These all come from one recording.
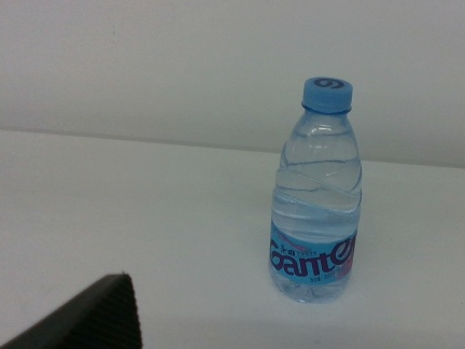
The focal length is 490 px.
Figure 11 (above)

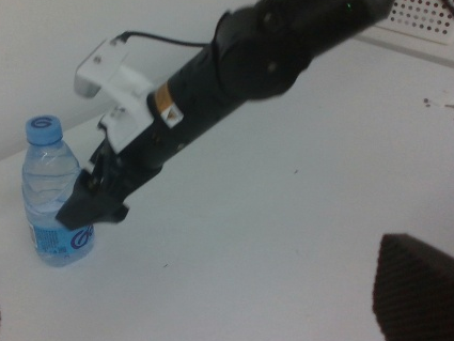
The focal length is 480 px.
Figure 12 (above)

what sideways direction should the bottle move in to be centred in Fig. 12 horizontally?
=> right
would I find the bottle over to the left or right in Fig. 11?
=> right
